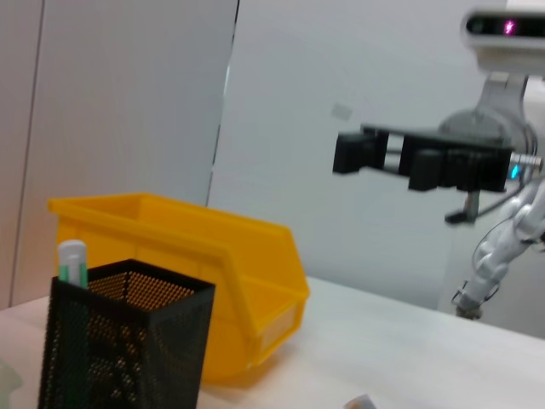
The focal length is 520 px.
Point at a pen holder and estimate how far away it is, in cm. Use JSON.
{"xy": [125, 338], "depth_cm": 28.4}
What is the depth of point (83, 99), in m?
0.556
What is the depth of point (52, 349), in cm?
30.6
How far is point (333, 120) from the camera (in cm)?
82.6
